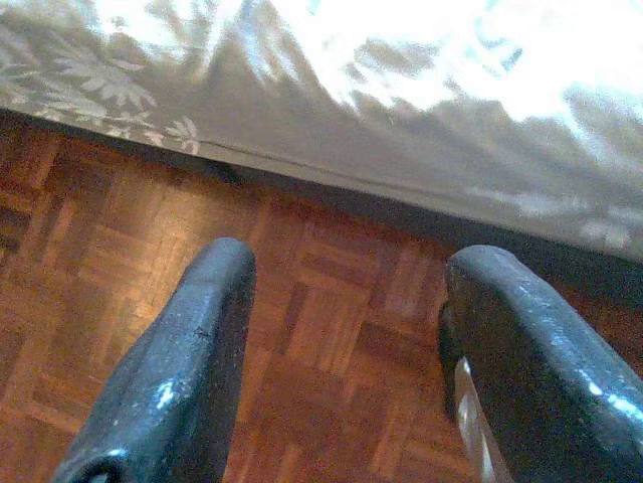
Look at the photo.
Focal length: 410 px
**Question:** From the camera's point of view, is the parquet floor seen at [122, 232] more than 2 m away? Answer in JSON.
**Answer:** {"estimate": false}

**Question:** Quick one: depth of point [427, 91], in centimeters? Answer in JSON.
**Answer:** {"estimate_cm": 27.1}

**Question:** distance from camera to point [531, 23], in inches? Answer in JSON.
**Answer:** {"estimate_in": 10.2}

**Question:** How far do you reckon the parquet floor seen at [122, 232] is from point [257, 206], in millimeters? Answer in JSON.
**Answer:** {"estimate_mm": 269}

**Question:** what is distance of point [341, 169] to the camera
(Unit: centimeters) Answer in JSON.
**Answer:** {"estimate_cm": 37.2}

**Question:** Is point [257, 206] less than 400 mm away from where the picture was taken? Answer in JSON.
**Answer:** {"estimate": false}

